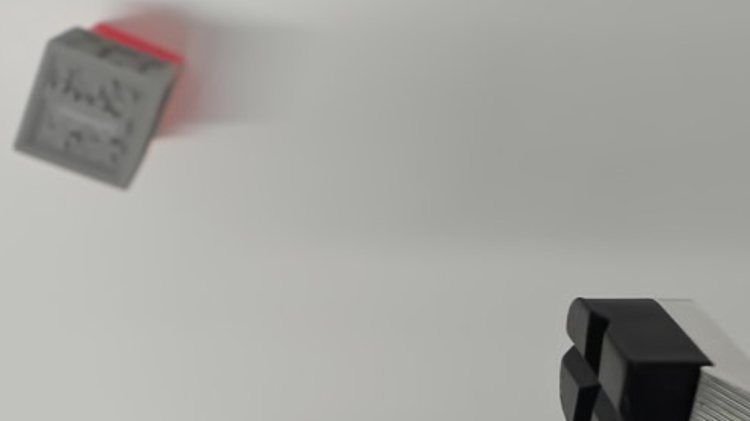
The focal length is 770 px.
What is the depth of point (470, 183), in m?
0.460
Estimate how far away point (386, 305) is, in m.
0.477
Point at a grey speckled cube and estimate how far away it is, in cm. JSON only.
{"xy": [101, 92], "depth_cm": 34.4}
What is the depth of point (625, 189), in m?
0.461
